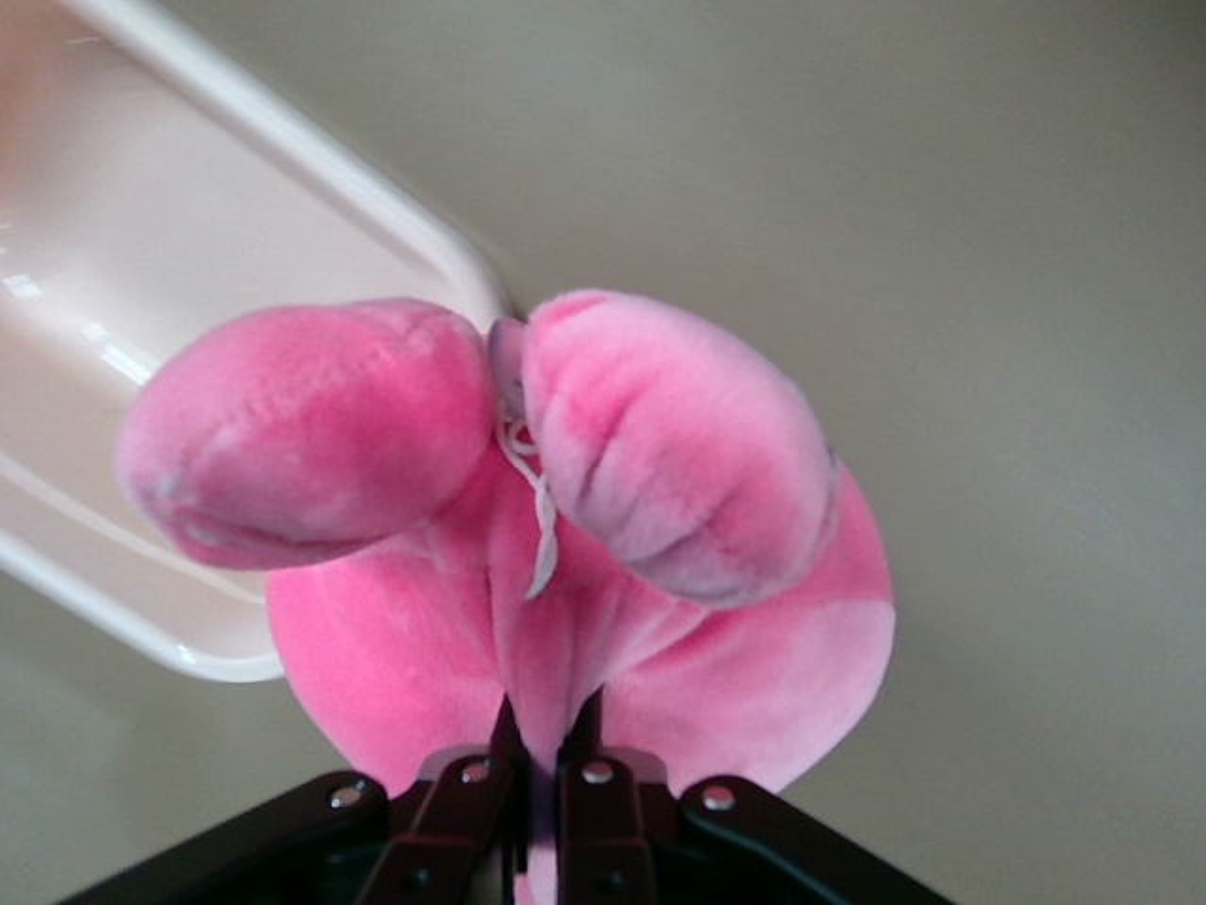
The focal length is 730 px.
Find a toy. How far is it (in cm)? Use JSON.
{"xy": [641, 472], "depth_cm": 14.0}
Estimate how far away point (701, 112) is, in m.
0.39
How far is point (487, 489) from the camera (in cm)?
16.1
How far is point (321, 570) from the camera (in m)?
0.17
